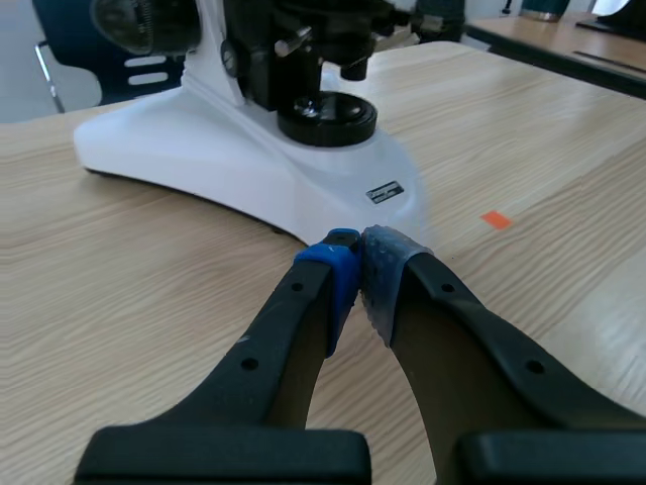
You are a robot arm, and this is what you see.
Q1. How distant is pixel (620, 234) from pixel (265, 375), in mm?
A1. 344 mm

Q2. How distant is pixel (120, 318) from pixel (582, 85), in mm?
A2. 670 mm

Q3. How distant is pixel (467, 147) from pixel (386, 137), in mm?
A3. 186 mm

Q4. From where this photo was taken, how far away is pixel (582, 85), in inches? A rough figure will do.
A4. 23 in

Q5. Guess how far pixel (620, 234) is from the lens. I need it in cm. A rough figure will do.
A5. 31 cm

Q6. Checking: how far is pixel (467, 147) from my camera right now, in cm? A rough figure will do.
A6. 41 cm

